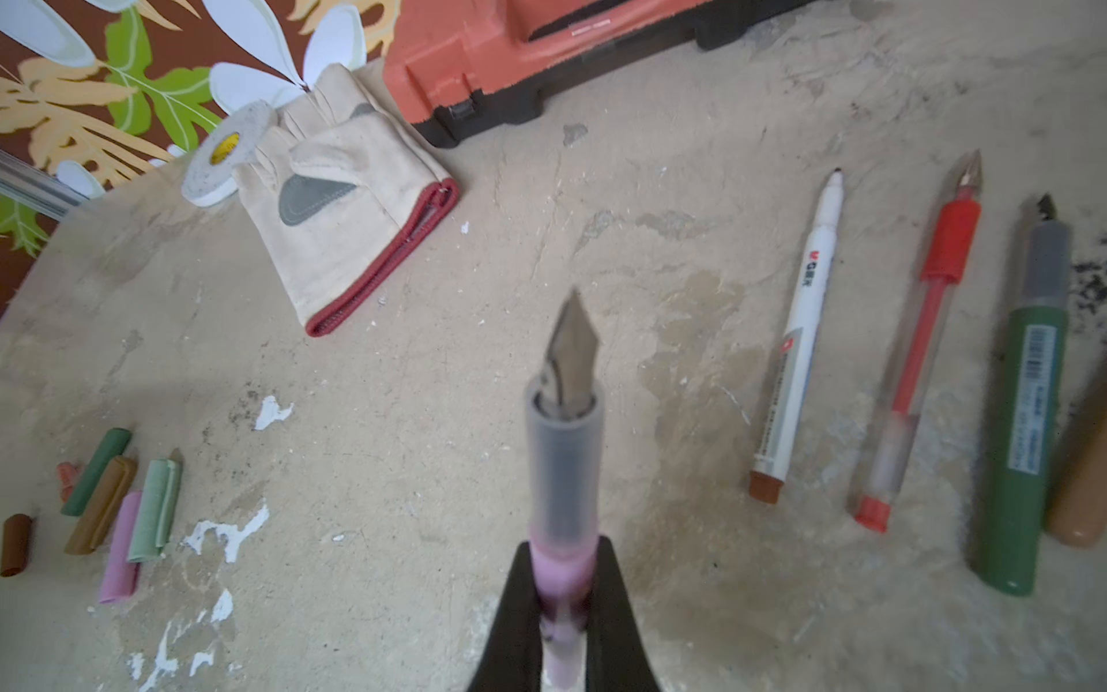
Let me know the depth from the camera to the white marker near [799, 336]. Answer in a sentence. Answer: The estimated depth of the white marker near [799, 336] from the camera is 14.2cm.
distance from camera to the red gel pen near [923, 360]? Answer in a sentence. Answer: The z-distance from the camera to the red gel pen near [923, 360] is 13.0cm.
